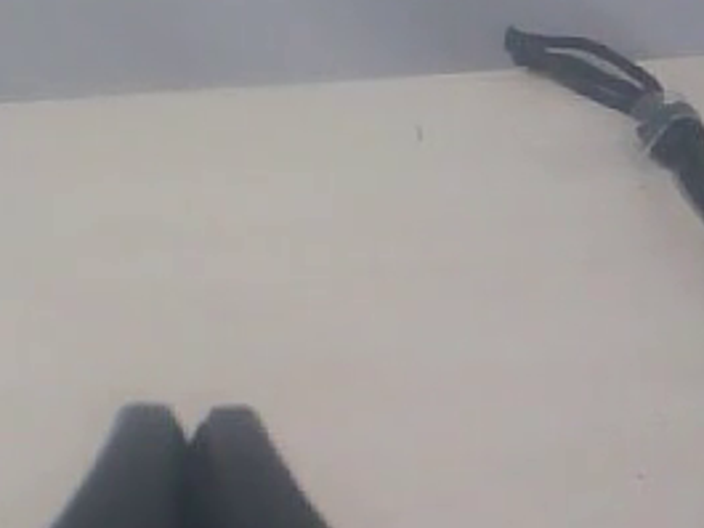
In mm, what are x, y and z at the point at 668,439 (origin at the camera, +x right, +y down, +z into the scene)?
(107, 59, 472)

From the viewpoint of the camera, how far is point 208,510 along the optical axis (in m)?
0.095

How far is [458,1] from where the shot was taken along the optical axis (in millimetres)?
886

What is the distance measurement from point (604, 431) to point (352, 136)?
0.257 m

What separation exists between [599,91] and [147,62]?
29.9 cm

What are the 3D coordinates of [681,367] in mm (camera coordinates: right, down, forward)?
(122, 38, 513)

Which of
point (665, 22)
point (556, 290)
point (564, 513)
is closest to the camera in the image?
point (564, 513)

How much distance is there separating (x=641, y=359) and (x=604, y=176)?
16.0 centimetres

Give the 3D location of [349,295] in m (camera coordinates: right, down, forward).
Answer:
(-0.001, 0.013, 0.546)

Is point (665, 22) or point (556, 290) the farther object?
point (665, 22)

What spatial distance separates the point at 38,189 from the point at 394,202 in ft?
0.560

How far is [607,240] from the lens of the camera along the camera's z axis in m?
0.599

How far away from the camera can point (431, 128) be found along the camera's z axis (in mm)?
696

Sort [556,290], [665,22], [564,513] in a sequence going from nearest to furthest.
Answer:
[564,513], [556,290], [665,22]

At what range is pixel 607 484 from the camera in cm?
44.8

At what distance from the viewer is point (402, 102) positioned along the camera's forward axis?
0.727 meters

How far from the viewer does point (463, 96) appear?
2.405ft

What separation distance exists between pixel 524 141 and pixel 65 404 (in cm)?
31.0

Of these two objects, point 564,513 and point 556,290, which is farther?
point 556,290

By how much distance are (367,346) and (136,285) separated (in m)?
0.104

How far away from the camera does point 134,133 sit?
67.6 cm

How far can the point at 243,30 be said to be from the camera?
2.830ft
